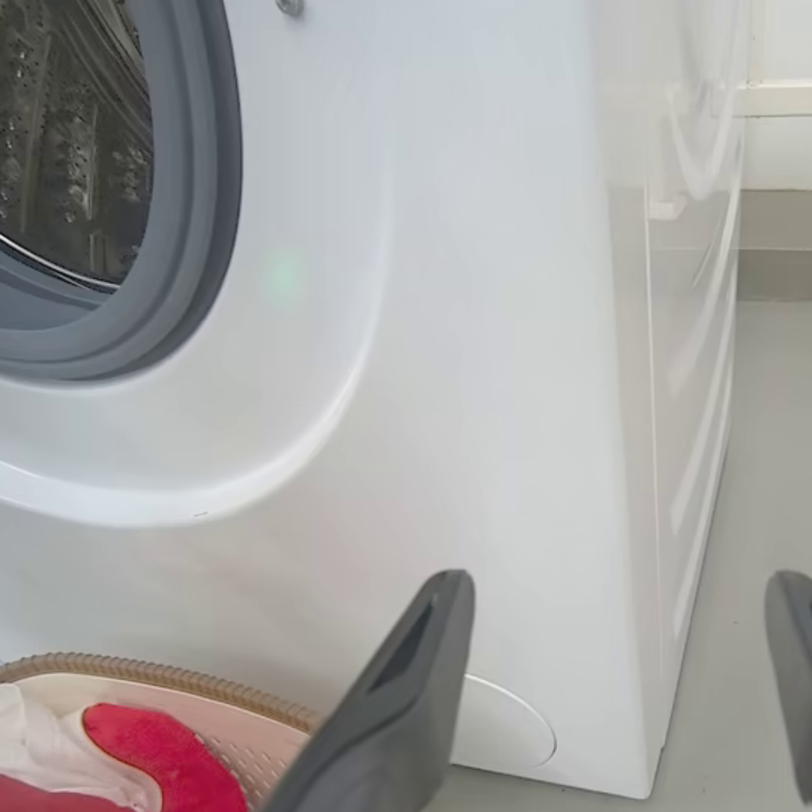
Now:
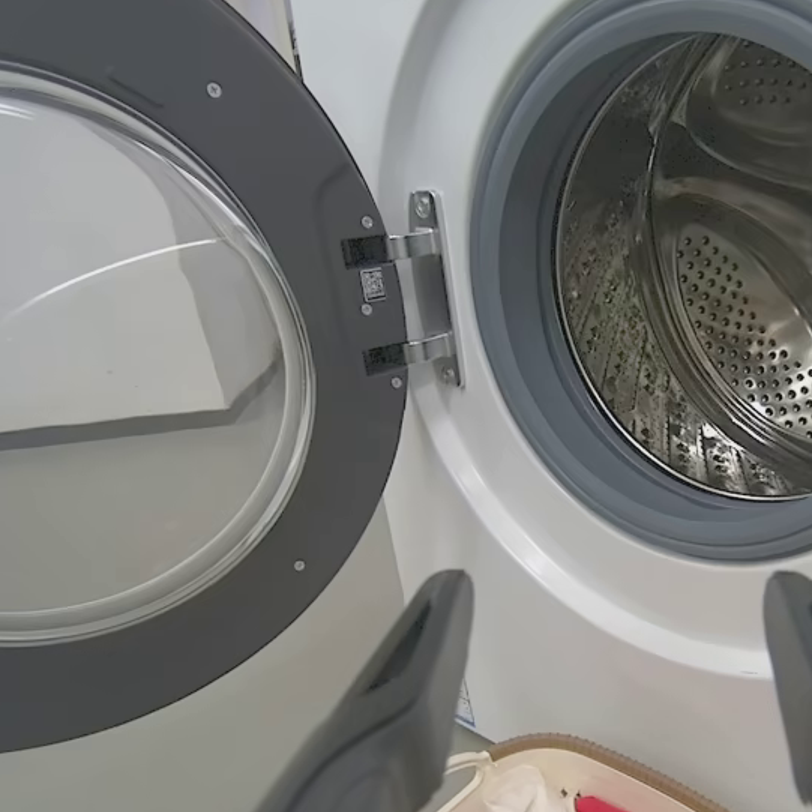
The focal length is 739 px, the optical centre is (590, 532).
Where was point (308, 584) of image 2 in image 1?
out of view
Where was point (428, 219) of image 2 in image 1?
out of view
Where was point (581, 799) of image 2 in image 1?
[93, 714]
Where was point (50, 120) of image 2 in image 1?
out of view
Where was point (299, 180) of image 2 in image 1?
out of view
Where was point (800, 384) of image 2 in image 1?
hidden
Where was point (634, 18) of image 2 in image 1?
out of view
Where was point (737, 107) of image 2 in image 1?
out of view
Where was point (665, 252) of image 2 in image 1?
out of view
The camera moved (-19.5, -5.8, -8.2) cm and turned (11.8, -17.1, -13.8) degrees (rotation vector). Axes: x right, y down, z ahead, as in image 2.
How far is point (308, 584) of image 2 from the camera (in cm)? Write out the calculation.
Same point in image 1: out of view, so can't triangulate
Depth: about 54.9 cm
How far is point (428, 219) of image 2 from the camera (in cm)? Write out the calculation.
Same point in image 1: out of view, so can't triangulate
Depth: about 53.8 cm
